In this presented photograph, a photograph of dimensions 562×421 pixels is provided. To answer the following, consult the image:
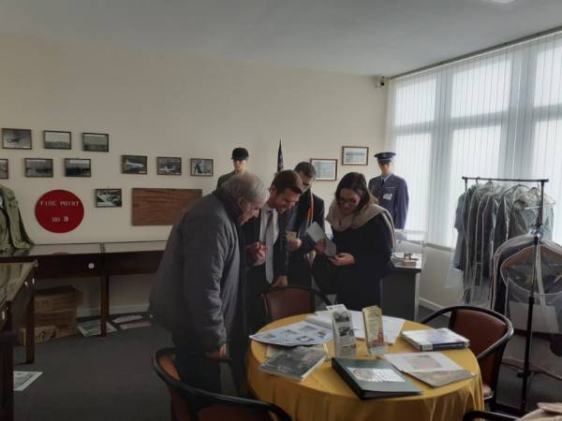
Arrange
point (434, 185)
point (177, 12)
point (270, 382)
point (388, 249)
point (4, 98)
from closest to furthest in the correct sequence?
point (270, 382) < point (388, 249) < point (177, 12) < point (4, 98) < point (434, 185)

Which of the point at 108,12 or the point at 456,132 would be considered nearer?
the point at 108,12

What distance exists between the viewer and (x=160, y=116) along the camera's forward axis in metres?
4.63

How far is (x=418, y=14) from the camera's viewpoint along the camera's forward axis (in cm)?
330

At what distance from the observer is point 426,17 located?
3.37 meters

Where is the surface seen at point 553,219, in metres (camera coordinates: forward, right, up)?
(3.64, 2.23, -0.07)

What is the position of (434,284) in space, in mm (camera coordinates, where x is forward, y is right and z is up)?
(4977, 1711, -832)

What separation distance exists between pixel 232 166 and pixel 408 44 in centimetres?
218

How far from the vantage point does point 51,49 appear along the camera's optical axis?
13.8 feet

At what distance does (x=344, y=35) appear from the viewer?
386cm

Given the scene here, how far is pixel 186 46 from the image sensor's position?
4336mm

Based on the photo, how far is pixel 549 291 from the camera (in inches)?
119

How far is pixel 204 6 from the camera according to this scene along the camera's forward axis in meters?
3.23

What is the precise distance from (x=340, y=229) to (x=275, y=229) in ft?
1.48

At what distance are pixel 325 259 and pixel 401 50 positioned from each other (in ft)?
8.04

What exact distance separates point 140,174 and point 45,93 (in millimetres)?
1147

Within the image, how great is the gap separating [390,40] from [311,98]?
1447 millimetres

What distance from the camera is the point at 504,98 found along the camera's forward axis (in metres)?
4.10

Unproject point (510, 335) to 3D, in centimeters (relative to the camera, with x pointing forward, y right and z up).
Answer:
(218, 113, -61)

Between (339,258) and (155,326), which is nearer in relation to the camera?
(339,258)

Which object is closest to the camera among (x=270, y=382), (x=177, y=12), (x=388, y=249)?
(x=270, y=382)

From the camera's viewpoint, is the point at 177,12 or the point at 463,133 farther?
the point at 463,133

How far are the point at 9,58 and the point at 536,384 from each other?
517cm
